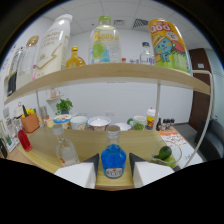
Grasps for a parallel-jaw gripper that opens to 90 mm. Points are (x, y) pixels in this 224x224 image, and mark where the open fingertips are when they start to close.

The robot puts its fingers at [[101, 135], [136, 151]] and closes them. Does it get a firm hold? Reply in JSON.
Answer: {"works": true}

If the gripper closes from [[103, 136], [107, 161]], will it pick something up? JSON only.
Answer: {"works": true}

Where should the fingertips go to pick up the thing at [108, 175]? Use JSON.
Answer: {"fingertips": [[95, 146], [131, 147]]}

